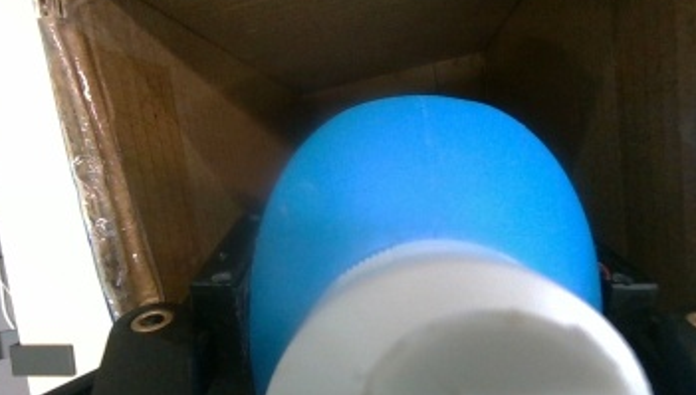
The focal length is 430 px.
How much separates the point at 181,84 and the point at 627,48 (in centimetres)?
9.4

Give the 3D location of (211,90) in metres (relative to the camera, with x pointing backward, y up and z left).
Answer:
(-0.114, 0.028, 0.036)

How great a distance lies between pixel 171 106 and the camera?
3.71 inches

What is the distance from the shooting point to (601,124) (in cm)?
9.9

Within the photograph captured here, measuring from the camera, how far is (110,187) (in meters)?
0.07

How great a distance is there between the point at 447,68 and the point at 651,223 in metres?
0.15

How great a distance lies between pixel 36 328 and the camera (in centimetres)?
28.4

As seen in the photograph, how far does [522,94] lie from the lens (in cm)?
15.8

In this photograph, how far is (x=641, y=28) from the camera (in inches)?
3.10

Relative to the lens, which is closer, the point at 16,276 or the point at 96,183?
the point at 96,183

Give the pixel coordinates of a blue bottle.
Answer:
(425, 199)

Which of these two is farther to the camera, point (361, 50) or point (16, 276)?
point (16, 276)

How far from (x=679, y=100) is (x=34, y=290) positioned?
0.34 m

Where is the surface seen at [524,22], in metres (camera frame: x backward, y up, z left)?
(-0.144, 0.059, -0.060)

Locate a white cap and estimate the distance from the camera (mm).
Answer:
(455, 366), 51 mm

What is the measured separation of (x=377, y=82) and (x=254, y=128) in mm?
97

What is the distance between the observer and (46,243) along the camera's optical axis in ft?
0.91

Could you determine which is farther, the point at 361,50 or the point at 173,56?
the point at 361,50

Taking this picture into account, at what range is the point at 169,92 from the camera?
9.4cm
